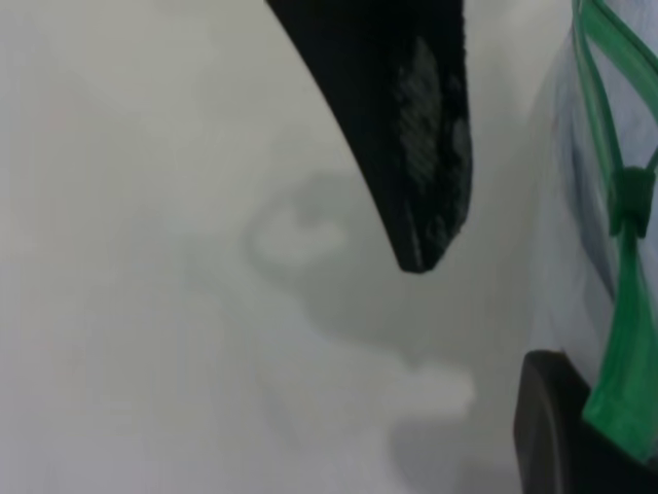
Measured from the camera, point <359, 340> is 29.5 cm away.
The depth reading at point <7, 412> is 32.3 cm.
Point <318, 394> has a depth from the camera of 29.2 cm.
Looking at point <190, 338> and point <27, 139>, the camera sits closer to point <190, 338>.
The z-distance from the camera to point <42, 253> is 34.8 cm.
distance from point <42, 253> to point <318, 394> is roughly 17.5 cm
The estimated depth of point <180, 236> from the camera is 33.3 cm.
